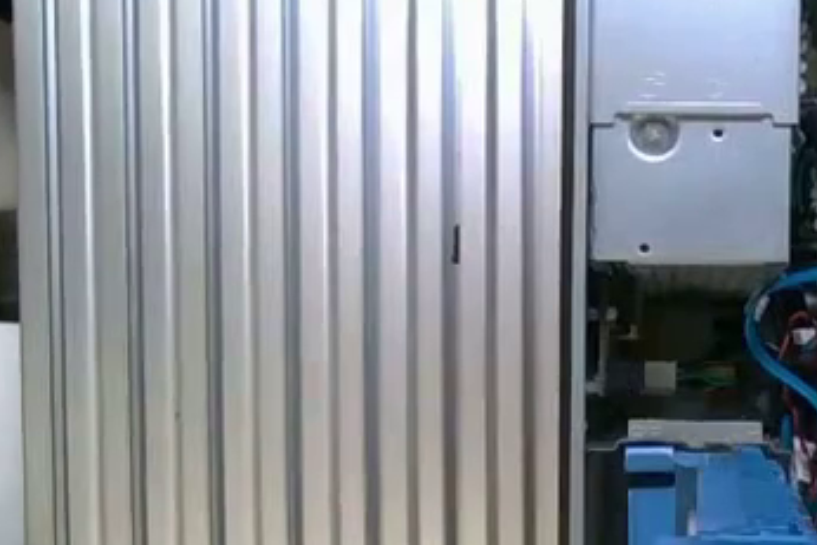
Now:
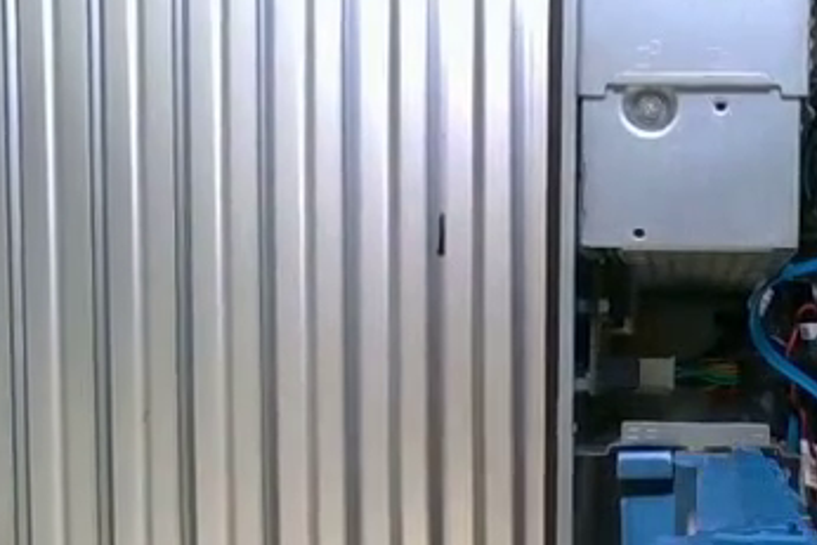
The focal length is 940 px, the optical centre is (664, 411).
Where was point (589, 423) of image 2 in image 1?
[598, 422]
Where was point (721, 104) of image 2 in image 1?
[718, 132]
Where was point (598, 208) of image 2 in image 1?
[607, 226]
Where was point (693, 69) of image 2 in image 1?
[693, 99]
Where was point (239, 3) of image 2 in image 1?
[266, 26]
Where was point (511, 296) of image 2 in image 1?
[521, 302]
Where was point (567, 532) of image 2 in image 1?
[579, 520]
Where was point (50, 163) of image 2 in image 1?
[87, 177]
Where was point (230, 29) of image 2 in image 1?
[257, 50]
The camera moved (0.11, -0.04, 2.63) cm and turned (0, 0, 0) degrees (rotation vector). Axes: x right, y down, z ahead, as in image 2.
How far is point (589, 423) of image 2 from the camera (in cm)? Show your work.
Same point in image 1: (598, 422)
Lens distortion: small
Corrected for the turn = (598, 422) rotated by (0, 0, 0) degrees = (598, 422)
Disparity in x = 598 - 589 = 9 px, too small to triangulate
Depth ≈ 29.1 cm
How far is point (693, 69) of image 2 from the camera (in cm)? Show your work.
Same point in image 1: (693, 99)
Lens distortion: small
Corrected for the turn = (693, 99) rotated by (0, 0, 0) degrees = (693, 99)
Disparity in y = 99 - 69 = 30 px
Pixels from centre = 99 - 411 = -312 px
Depth = (focal length * move down - pixels from centre * move ahead) / disparity = (940 * (-0.04) - (-312) * 2.63) / 30 = (-37.6 - (-820.56)) / 30 = 782.96 / 30 = 26.1 cm
